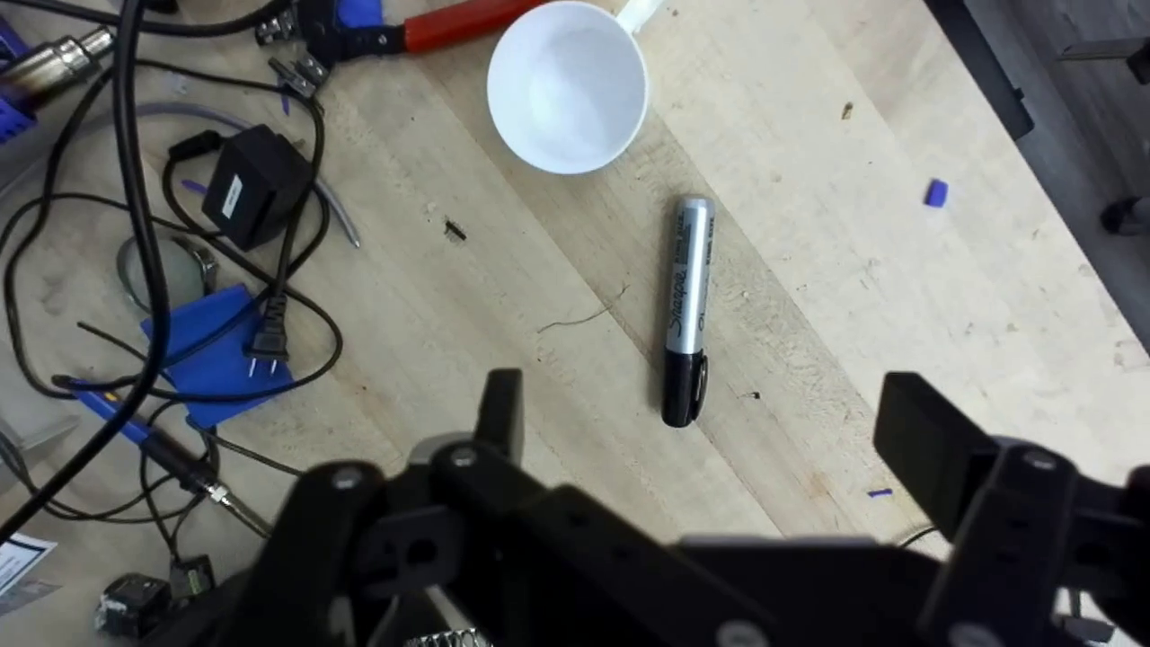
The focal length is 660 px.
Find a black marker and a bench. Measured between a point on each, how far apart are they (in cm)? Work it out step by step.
Black marker: at (688, 301), depth ≈ 37.4 cm
Bench: at (844, 288), depth ≈ 37.9 cm
Difference in the image plane ≈ 9.1 cm
Depth difference = 37.9 - 37.4 = 0.5 cm
Total distance = sqrt(difference in the image plane^2 + depth difference^2) = sqrt(9.1^2 + 0.5^2) = 9.1 cm
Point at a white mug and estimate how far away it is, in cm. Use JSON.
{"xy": [568, 90], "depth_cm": 35.6}
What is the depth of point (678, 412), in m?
0.397
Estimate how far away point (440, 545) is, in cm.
11.5
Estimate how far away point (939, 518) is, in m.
0.135
